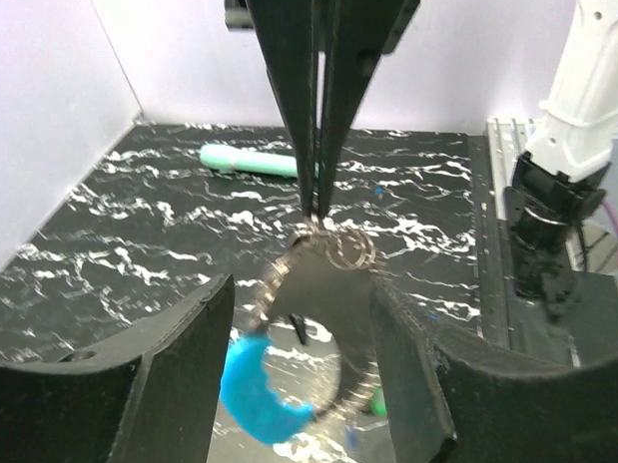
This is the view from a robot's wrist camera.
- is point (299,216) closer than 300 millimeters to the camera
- no
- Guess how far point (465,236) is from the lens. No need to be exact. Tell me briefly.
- From where the picture was taken, point (465,236) is about 550 millimeters away.
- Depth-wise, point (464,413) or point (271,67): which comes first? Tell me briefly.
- The nearer to the camera, of point (464,413) and point (271,67), is point (464,413).
